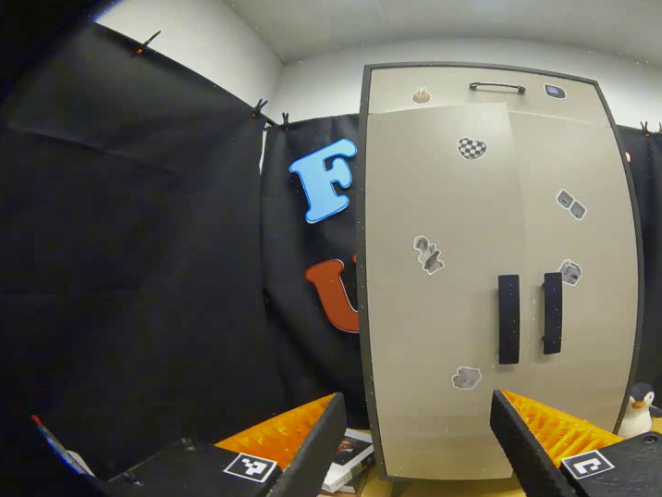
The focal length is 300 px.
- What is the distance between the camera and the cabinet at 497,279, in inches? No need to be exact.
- About 15 in
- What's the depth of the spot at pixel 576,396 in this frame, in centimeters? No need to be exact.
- About 31 cm
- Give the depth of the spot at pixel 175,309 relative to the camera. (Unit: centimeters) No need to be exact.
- About 75 cm
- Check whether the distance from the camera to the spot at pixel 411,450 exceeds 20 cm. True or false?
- True
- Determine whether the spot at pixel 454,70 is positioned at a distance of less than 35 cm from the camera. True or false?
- False
